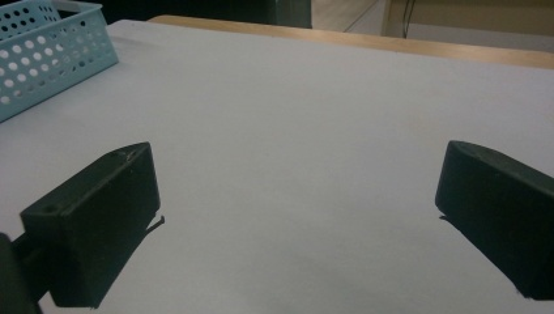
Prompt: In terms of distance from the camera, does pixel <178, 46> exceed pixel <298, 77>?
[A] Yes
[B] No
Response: A

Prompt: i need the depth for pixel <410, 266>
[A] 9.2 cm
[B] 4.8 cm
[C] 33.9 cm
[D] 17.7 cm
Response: D

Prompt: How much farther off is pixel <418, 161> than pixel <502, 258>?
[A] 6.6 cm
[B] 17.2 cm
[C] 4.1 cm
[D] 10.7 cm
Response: B

